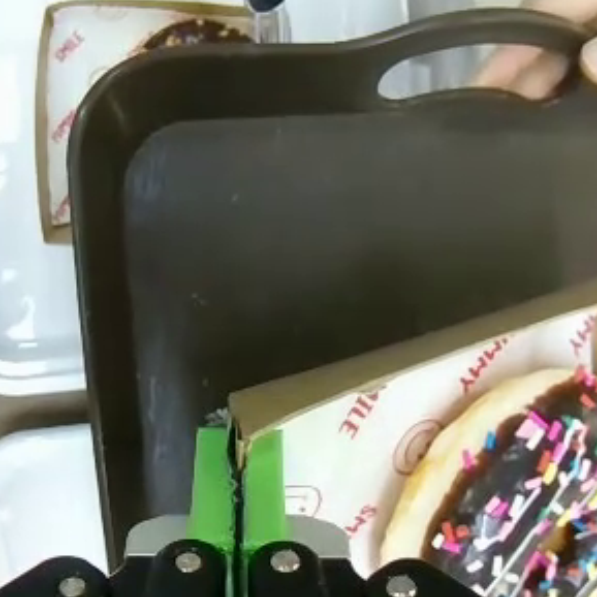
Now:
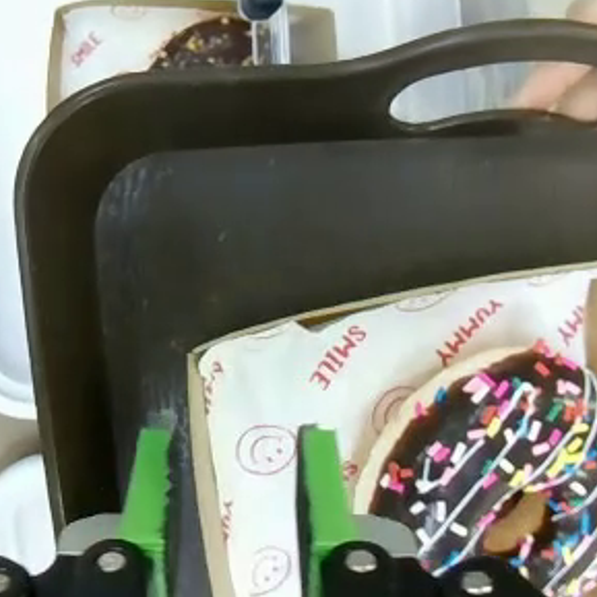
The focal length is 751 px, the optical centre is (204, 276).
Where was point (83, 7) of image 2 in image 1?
[70, 6]
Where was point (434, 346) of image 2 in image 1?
moved
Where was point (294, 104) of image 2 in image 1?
[303, 77]
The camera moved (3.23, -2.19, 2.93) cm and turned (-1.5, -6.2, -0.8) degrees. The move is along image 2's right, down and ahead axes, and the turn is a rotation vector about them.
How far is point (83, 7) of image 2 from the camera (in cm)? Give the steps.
Match in image 1: (70, 6)
Lens distortion: too large to triangulate
Depth by eye ≈ 37.0 cm
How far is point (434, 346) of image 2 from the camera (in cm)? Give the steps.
Match in image 1: it moved, so can't triangulate
Depth by eye ≈ 19.5 cm
